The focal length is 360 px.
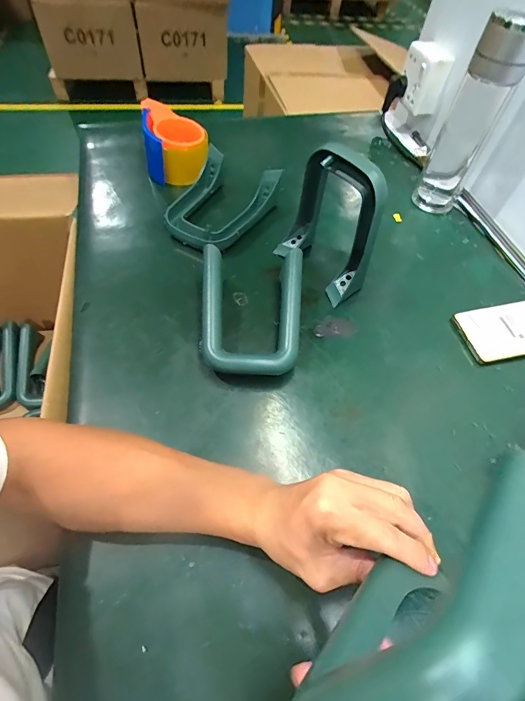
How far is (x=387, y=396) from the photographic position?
0.406m

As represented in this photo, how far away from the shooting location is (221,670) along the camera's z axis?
269 mm

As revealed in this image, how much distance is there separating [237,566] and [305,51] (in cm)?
115.5

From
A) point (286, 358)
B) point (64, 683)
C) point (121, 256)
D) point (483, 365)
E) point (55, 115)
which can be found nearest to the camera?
point (64, 683)

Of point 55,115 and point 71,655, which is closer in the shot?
point 71,655

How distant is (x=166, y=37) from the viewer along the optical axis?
76.80 inches

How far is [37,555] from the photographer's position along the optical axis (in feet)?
1.386

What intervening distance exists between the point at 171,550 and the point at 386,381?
0.280m

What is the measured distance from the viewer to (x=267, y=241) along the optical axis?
0.542 metres

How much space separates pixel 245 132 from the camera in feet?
2.357

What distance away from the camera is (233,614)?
29.1cm

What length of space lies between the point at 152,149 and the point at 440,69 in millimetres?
504

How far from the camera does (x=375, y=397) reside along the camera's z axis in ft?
1.324

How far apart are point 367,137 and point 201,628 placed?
2.671 feet

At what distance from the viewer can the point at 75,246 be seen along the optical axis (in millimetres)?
491

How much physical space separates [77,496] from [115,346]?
0.178 metres

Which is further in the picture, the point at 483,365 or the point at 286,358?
the point at 483,365

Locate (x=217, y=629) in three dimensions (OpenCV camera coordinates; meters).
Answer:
(-0.035, 0.220, 0.285)

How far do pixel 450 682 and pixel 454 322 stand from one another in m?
0.430

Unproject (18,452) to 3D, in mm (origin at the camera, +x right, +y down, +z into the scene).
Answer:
(-182, 76, 269)

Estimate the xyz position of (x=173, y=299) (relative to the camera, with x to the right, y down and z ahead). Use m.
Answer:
(-0.114, -0.065, 0.462)

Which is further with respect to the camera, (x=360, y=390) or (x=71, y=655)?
(x=360, y=390)

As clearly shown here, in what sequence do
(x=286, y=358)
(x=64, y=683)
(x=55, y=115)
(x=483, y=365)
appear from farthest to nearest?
(x=55, y=115) → (x=483, y=365) → (x=286, y=358) → (x=64, y=683)
